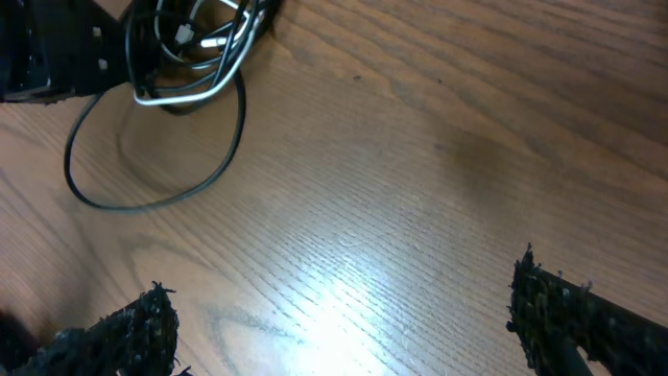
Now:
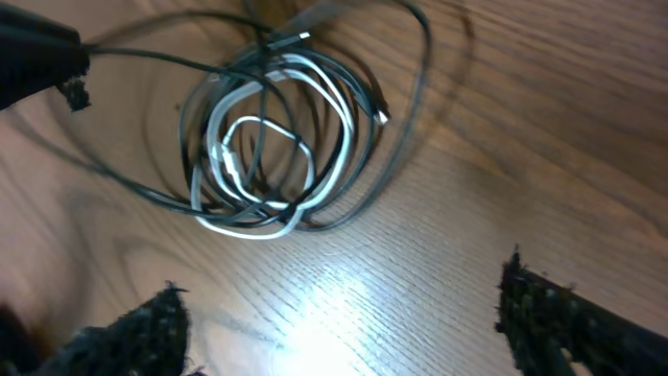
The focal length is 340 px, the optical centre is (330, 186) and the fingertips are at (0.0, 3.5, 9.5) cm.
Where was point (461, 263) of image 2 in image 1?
[490, 248]
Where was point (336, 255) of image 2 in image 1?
[356, 245]
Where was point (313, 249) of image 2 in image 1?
[332, 241]
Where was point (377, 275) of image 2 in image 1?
[401, 264]
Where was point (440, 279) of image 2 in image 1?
[469, 265]
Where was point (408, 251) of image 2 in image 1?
[434, 237]
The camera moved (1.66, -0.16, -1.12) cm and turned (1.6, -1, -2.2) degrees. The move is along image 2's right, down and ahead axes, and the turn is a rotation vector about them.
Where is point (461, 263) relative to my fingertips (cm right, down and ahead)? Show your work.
In image 1: (490, 248)
Lens distortion: small
Corrected for the turn = (490, 248) rotated by (-1.6, 1, 2.2) degrees = (496, 265)
Disparity in x = 496 - 461 = 35 px
Pixels from centre = 496 - 330 = 166 px
Depth = (focal length * move right - pixels from centre * move ahead) / disparity = (340 * 1.66 - 166 * (-1.12)) / 35 = (564.4 - (-185.92)) / 35 = 750.32 / 35 = 21.4 cm
Right of the camera = (x - centre x) * depth / focal length = (461 - 330) * 21.4 / 340 = 8.2 cm
Down from the camera = (y - centre y) * depth / focal length = (263 - 186) * 21.4 / 340 = 4.8 cm
From the fingertips = (right, down, depth) - fingertips = (8.2, 4.8, 21.4) - (0.0, 3.5, 9.5) = (8.2, 1.3, 11.9) cm
Between the fingers? no
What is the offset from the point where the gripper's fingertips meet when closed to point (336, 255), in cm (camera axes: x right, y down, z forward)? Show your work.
In image 1: (356, 245)
Lens distortion: small
Corrected for the turn = (356, 245) rotated by (-1.6, 1, 2.2) degrees = (360, 256)
Disparity in x = 360 - 336 = 24 px
Pixels from centre = 360 - 330 = 30 px
Depth = (focal length * move right - pixels from centre * move ahead) / disparity = (340 * 1.66 - 30 * (-1.12)) / 24 = (564.4 - (-33.6)) / 24 = 598 / 24 = 24.9 cm
Right of the camera = (x - centre x) * depth / focal length = (336 - 330) * 24.9 / 340 = 0.4 cm
Down from the camera = (y - centre y) * depth / focal length = (255 - 186) * 24.9 / 340 = 5.1 cm
From the fingertips = (right, down, depth) - fingertips = (0.4, 5.1, 24.9) - (0.0, 3.5, 9.5) = (0.4, 1.6, 15.4) cm
Between the fingers? no
